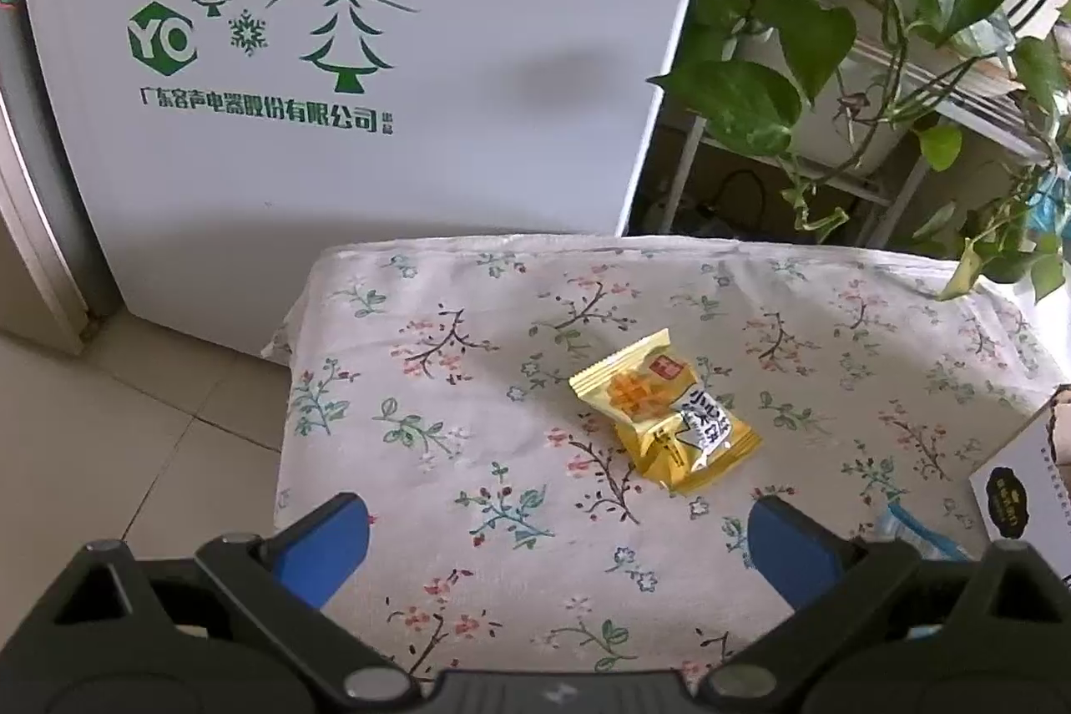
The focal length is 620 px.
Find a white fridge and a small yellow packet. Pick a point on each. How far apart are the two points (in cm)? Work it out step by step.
White fridge: at (305, 21), depth: about 31.0 cm
Small yellow packet: at (675, 432), depth: about 29.0 cm
Gap across the image: about 31.2 cm
Depth gap = 31.0 - 29.0 = 2.0 cm
Distance = sqrt(gap across the image^2 + depth gap^2) = sqrt(31.2^2 + 2.0^2) = 31.3 cm
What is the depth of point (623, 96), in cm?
32.0
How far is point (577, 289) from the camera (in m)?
0.368
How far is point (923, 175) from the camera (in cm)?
54.9
